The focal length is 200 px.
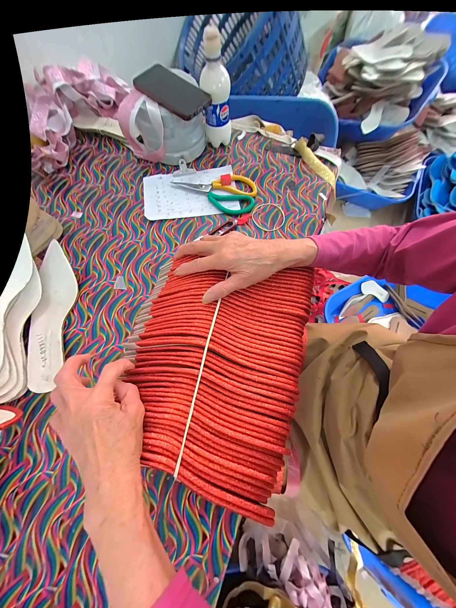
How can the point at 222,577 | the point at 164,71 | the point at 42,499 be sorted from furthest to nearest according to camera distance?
1. the point at 164,71
2. the point at 42,499
3. the point at 222,577

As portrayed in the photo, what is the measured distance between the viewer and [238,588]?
24.34 inches

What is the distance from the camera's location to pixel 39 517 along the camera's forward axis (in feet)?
0.913

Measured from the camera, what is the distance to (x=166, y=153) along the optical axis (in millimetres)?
458

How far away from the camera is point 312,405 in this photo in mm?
384

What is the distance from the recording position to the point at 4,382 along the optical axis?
30.3 cm

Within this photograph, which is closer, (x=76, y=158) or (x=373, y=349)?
(x=373, y=349)

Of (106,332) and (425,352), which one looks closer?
(425,352)

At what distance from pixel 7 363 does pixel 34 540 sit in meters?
0.249

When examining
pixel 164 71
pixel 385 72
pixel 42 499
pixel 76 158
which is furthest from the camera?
pixel 385 72

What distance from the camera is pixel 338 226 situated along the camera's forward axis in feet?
4.559

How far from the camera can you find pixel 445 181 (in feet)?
3.849

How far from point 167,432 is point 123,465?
0.056 meters

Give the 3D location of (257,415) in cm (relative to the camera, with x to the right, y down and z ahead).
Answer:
(3.9, 14.8, 26.0)

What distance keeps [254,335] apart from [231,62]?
1099 millimetres

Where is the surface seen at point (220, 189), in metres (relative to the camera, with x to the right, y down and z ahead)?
(-0.018, -0.262, 0.447)

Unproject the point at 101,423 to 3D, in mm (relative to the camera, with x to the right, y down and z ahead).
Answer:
(-131, 123, 202)

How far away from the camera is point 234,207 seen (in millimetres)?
440

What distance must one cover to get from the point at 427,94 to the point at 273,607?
2.403 meters

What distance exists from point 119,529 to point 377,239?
469 mm

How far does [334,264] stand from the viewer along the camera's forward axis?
0.319 meters

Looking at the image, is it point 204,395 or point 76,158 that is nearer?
point 204,395

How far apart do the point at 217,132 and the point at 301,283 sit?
0.429m
